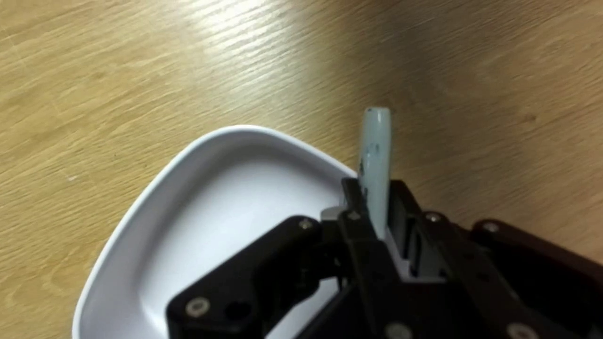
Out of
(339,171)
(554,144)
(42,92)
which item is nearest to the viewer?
(339,171)

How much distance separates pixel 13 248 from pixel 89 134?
99 mm

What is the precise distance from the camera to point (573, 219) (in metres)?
0.272

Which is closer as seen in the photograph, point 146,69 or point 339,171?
point 339,171

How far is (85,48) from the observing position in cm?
24.4

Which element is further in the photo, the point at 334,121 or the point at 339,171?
the point at 334,121

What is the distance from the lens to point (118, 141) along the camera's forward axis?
249 millimetres

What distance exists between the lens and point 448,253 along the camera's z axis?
99mm

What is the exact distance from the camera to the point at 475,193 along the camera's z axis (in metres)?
0.266

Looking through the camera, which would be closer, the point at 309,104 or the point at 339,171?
the point at 339,171

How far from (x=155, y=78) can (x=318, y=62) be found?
0.118 metres

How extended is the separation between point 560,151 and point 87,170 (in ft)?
1.169

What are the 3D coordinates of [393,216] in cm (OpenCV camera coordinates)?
(4.1, 2.1, 16.0)

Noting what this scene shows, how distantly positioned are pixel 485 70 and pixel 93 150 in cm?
29.6

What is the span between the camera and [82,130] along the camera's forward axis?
0.811 feet

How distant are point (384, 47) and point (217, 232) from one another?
18.5cm

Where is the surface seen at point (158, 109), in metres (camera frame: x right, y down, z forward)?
(-0.105, -0.044, 0.250)

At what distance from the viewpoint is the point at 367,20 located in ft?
0.837

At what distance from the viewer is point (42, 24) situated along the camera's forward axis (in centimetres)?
24.1

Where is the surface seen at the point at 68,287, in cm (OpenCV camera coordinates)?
(-17.2, 8.5, 25.3)

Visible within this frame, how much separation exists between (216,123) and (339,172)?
0.341 feet

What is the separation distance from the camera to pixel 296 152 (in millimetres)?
223

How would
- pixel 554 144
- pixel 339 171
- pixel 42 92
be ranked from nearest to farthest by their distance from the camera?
pixel 339 171 < pixel 42 92 < pixel 554 144
